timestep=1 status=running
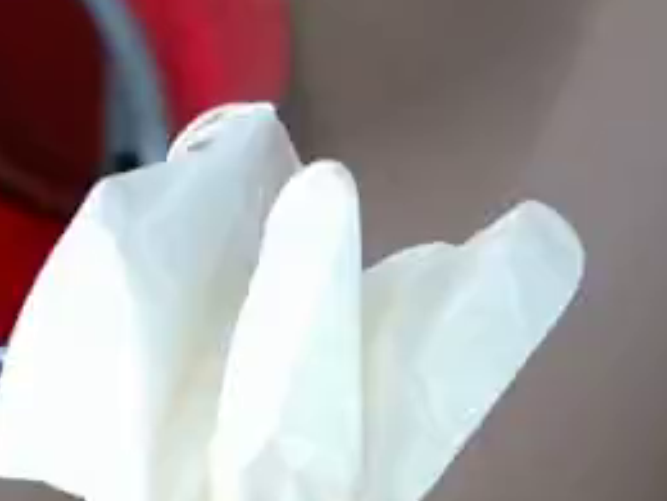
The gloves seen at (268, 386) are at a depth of 4.8 inches.
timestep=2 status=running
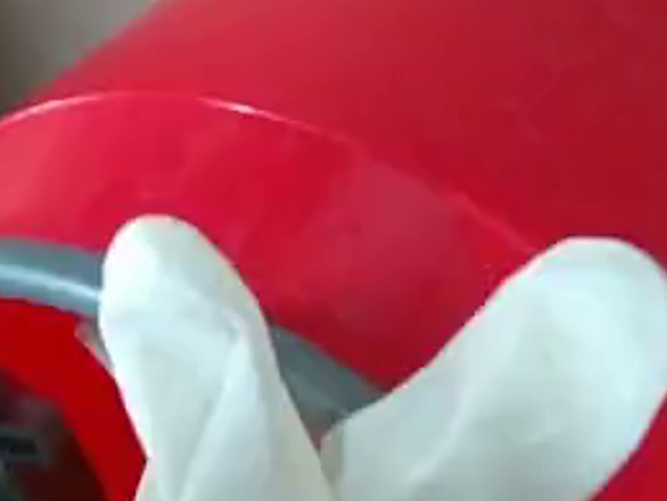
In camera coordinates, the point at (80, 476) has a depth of 8.1 inches.
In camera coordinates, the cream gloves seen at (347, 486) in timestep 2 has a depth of 4.6 inches.
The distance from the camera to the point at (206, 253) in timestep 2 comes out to 4.5 inches.
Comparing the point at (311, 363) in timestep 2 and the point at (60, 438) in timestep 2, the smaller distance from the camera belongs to the point at (311, 363) in timestep 2.
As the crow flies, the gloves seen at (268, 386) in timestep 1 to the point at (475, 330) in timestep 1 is 1.2 inches.
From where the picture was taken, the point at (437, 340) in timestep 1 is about 5.1 inches away.
